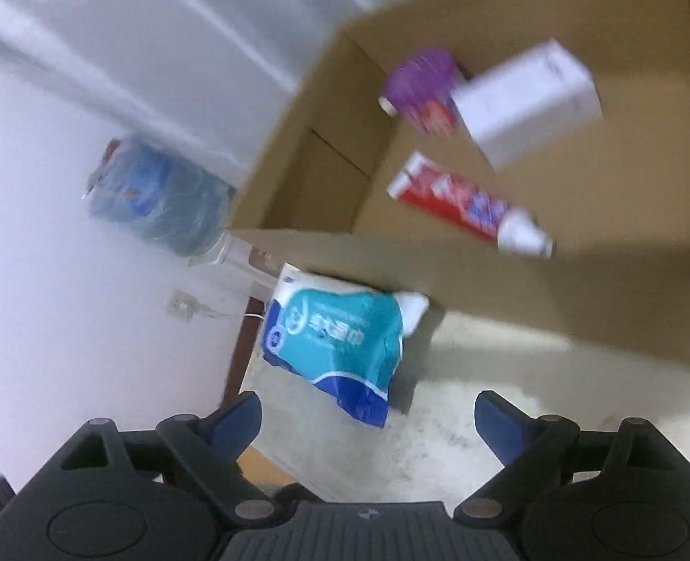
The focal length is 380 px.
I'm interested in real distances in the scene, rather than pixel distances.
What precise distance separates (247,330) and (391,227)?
1.193 meters

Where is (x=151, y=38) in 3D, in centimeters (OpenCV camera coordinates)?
(-31.5, -39.1, 47.7)

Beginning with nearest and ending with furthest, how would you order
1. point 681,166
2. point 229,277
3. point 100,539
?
point 100,539, point 681,166, point 229,277

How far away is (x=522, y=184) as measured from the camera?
0.867ft

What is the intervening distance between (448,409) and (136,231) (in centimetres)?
107.5

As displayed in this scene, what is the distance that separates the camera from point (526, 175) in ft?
0.864

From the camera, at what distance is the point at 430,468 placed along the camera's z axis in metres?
0.220

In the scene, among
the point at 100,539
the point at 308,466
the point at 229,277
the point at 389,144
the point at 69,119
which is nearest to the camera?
the point at 100,539

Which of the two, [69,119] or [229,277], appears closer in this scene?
[69,119]

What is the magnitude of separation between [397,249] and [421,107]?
7.77 inches

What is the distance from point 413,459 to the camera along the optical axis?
0.757ft

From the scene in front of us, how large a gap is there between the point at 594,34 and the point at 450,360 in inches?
10.48

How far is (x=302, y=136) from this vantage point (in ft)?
1.036

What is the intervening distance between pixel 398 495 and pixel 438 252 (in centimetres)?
16.6

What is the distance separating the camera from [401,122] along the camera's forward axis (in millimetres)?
387

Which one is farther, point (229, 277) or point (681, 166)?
point (229, 277)

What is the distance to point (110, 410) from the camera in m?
1.071

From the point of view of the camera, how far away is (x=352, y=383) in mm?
233

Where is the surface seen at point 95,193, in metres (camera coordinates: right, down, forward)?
(-0.694, -0.252, 0.896)

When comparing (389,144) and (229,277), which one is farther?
(229,277)

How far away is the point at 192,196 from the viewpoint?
100.2 centimetres

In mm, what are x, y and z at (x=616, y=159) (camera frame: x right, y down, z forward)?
(185, -88, 210)

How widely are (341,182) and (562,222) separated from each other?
0.199m
